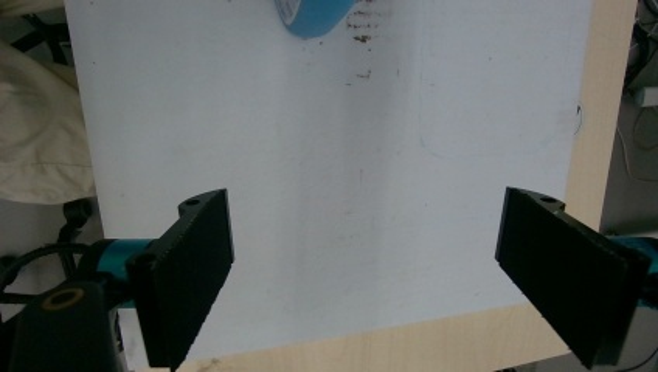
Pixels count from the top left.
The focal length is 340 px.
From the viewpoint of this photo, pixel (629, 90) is 125.4 centimeters away.
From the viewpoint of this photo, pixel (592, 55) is 40.3 centimeters away.
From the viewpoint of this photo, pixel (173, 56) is 28.1 centimeters away.
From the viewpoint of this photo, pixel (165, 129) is 29.1 centimeters away.
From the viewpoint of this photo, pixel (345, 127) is 32.8 centimeters away.
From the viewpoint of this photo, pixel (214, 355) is 34.6 centimeters away.
